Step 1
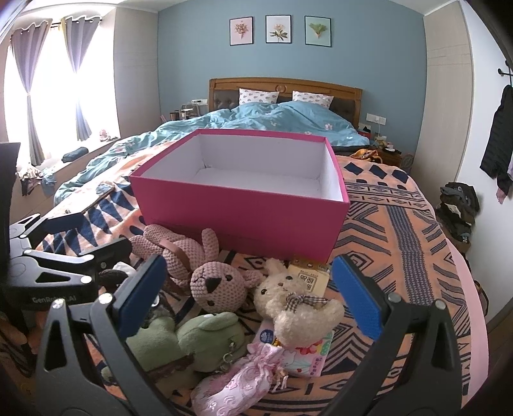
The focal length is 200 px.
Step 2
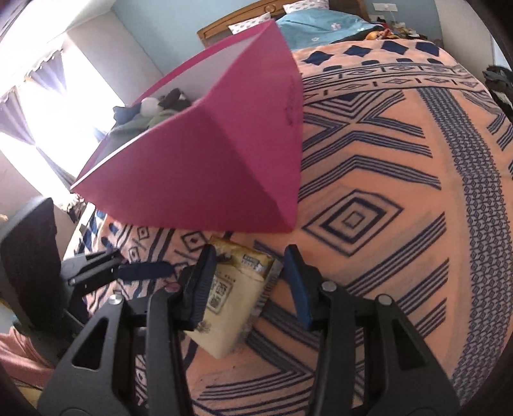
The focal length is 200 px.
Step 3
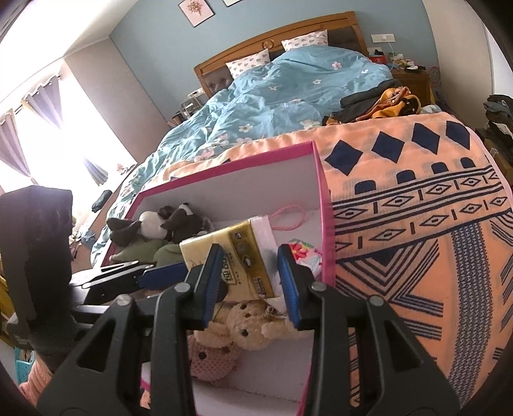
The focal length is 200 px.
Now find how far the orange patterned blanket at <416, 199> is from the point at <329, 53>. Approx. 146.1 centimeters.
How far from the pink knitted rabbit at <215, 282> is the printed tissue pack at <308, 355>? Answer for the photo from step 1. Approx. 11.5 centimeters.
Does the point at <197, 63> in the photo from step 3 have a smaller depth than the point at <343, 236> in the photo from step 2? No.
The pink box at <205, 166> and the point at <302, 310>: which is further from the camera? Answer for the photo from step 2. The pink box at <205, 166>.
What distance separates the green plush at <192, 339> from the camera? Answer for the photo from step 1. Approx. 12.3 centimeters.
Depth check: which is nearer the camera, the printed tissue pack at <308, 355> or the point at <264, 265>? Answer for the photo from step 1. The printed tissue pack at <308, 355>.
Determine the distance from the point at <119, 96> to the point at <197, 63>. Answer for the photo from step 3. Approx. 122.4 centimeters.
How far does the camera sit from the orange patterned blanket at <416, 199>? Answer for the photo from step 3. Approx. 18.4 centimeters.
